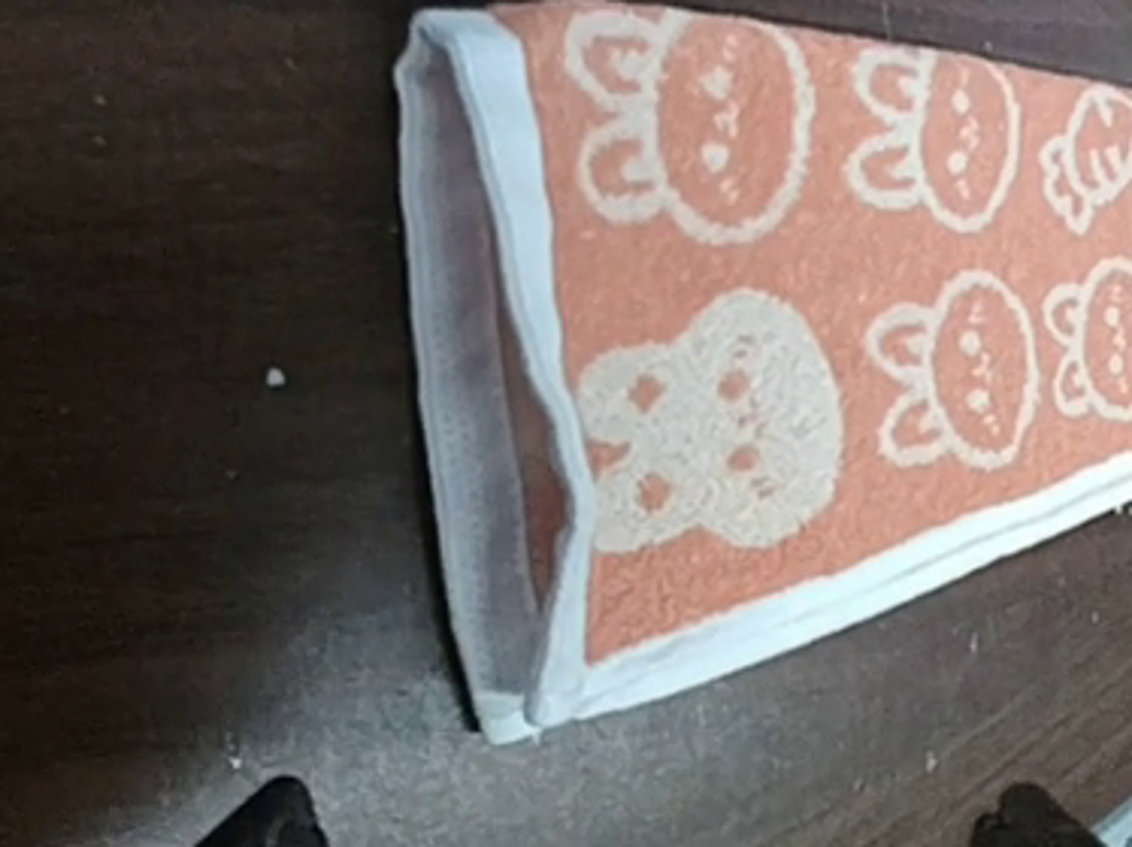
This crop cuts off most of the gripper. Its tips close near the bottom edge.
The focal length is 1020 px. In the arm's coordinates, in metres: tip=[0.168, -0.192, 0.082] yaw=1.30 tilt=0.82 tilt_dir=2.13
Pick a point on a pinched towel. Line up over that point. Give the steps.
Pinched towel: pixel (803, 322)
Going straight down, the gripper lands at: (376, 691)
Gap right in the image ~ 0.087 m
Gap up in the image ~ 0.068 m
Image right, in the arm's axes = (cos(yaw), sin(yaw)) = (cos(1.30), sin(1.30)) = (0.267, 0.964)
Image up, in the arm's axes = (-sin(yaw), cos(yaw)) = (-0.964, 0.267)
Move = gap right * image right + gap up * image up = 0.087 * (0.267, 0.964) + 0.068 * (-0.964, 0.267) = (-0.042, 0.102) m
Target = tip + move = (0.168, -0.192) + (-0.042, 0.102) = (0.126, -0.090) m
Length of the move = sqrt((-0.042)**2 + 0.102**2) = 0.110 m
Lined up to begin with (within 0.02 m)? 0.110 >= 0.02, so no
